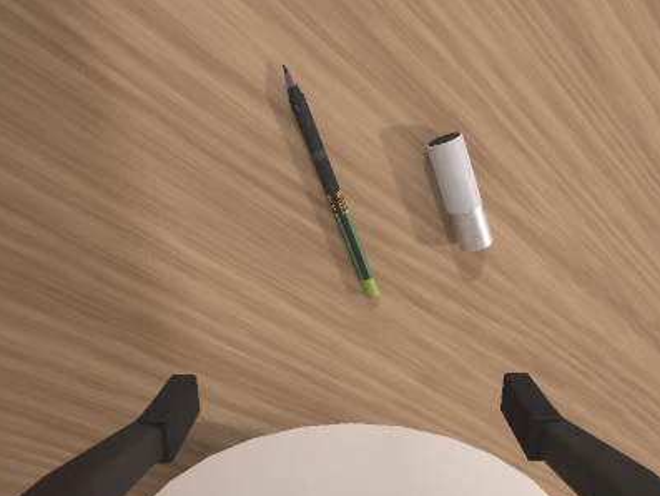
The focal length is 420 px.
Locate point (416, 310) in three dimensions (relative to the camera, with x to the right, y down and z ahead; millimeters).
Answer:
(58, 41, 276)

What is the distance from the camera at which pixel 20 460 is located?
0.229m

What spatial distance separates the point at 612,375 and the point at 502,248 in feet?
0.590

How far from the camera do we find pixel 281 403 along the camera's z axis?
0.264 metres

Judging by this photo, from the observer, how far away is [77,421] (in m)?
0.232

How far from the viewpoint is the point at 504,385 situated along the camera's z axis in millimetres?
126

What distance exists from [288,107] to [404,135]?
6.9 cm

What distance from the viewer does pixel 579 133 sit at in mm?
278

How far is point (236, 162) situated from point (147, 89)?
51 mm

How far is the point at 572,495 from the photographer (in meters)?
0.377

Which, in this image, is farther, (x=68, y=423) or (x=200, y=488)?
(x=68, y=423)

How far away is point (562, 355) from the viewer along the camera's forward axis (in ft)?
1.073

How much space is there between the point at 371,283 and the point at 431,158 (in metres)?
0.081

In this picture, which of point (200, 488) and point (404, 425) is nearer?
point (200, 488)

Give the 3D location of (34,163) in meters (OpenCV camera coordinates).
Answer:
(-0.131, -0.037, 0.198)

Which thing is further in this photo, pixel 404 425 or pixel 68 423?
pixel 404 425

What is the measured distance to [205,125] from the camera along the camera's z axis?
21.3 cm
